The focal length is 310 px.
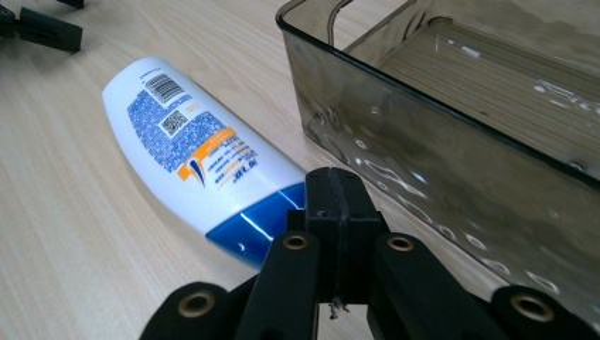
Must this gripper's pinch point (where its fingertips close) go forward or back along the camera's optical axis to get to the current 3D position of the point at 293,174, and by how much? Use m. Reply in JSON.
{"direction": "forward", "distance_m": 0.031}

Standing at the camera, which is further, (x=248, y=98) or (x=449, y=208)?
(x=248, y=98)

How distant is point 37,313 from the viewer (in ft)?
0.51

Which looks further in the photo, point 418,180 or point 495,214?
point 418,180

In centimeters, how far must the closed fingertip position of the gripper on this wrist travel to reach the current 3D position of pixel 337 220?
3.7

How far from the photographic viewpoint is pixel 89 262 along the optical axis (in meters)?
0.17

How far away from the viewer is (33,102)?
0.25m

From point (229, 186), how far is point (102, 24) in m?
0.28

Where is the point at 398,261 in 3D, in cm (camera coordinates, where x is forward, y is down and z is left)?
(6.3, 1.9, -2.0)

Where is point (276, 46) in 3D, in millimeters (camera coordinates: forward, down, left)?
(246, -99, 18)

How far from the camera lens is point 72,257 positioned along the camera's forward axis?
170 millimetres

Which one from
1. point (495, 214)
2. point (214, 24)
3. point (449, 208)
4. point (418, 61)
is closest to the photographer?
point (495, 214)

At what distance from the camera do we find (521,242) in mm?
110

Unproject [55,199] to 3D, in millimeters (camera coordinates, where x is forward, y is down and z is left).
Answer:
(193, 18, 154)

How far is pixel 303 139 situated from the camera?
0.19 m

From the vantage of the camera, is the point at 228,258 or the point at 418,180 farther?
the point at 228,258

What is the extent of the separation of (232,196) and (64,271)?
0.11 metres

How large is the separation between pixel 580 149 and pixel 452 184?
103 millimetres

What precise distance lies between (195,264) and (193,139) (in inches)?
2.52

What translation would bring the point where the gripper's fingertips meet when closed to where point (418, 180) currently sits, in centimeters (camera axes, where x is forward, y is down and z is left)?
(2.0, -0.2, -4.2)

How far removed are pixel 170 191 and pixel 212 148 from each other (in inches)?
1.19

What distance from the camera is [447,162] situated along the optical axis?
10.9 cm

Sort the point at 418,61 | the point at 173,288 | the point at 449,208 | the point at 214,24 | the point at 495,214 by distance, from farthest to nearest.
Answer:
the point at 214,24 → the point at 418,61 → the point at 173,288 → the point at 449,208 → the point at 495,214

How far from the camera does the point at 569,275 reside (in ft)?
0.34

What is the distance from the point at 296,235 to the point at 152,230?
0.427ft

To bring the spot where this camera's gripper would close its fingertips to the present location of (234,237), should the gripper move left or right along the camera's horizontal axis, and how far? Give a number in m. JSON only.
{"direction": "left", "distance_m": 0.037}

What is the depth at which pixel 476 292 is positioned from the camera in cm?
13.5
